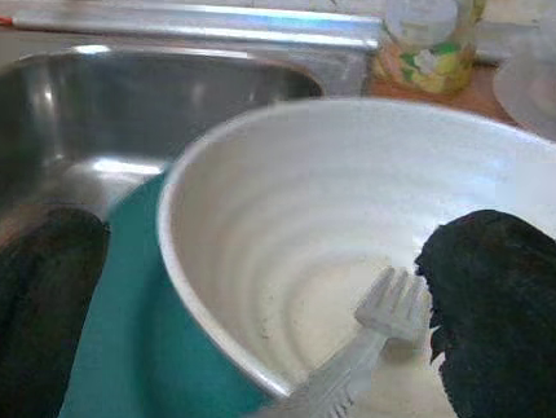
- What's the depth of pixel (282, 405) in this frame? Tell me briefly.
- The depth at pixel (282, 405) is 116 millimetres.
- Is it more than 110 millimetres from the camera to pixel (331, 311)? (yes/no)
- Yes.
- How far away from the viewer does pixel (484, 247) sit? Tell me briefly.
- Looking through the camera, pixel (484, 247) is about 87 millimetres away.
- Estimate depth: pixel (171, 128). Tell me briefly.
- The depth of pixel (171, 128) is 549 millimetres.
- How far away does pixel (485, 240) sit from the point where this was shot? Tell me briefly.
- The depth of pixel (485, 240) is 88 millimetres.
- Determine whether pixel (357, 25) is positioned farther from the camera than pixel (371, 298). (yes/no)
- Yes.
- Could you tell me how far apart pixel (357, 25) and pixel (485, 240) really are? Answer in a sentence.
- Taking depth into account, pixel (357, 25) and pixel (485, 240) are 485 millimetres apart.
